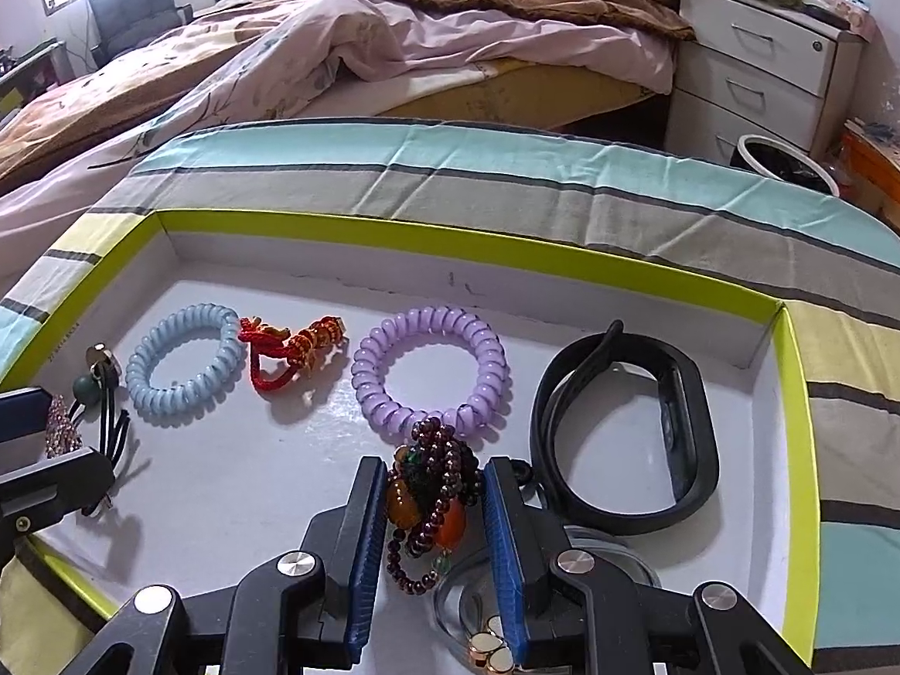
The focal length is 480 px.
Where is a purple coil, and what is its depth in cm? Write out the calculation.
Location: (449, 321)
Edges: (351, 370), (508, 372)
Apparent size = √((508 − 351)² + (372 − 370)²) = 157 px
Real size ≈ 5.2 cm
Distance = focal length × real size / apparent size = 480 × 5.2 / 157 = 15.9 cm
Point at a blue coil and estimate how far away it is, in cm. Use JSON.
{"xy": [153, 401], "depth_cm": 15.8}
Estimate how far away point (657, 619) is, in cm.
6.2
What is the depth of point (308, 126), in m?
0.306
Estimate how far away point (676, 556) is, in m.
0.113
